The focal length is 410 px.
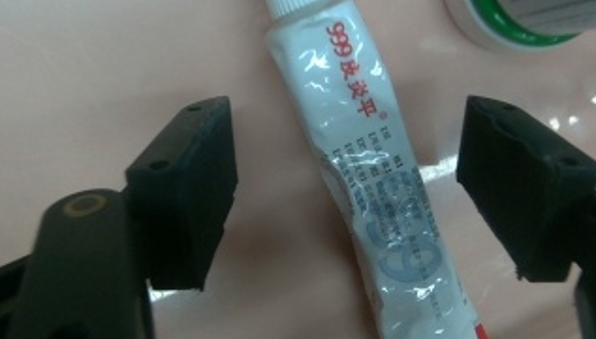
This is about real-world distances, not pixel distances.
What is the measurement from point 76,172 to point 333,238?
0.068m

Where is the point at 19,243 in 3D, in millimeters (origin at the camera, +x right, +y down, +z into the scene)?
(-70, 18, 108)

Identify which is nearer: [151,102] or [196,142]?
[196,142]

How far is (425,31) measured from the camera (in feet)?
0.344

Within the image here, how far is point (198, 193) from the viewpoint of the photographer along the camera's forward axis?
70 mm

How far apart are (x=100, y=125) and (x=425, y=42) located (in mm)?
85

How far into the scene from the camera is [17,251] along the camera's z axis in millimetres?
108

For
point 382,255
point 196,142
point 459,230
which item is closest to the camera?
point 196,142

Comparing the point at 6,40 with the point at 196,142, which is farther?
the point at 6,40

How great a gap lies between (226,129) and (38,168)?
5.2 centimetres

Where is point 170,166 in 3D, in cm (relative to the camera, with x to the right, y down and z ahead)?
(-1.9, -0.1, 6.4)

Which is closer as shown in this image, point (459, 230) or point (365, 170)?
point (365, 170)

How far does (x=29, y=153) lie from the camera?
103mm

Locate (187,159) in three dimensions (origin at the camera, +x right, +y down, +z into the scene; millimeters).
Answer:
(-17, -2, 66)

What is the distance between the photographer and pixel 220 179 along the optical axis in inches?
3.23

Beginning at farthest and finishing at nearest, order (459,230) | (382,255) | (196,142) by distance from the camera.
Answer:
1. (459,230)
2. (382,255)
3. (196,142)

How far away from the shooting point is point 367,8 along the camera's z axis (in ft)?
0.337

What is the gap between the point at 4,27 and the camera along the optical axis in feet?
0.318

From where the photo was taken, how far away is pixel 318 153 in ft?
0.295

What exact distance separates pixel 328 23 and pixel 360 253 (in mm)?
52

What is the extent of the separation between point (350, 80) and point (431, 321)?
2.43 inches

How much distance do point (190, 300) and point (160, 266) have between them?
0.049 metres

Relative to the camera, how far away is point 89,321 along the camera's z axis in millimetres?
46
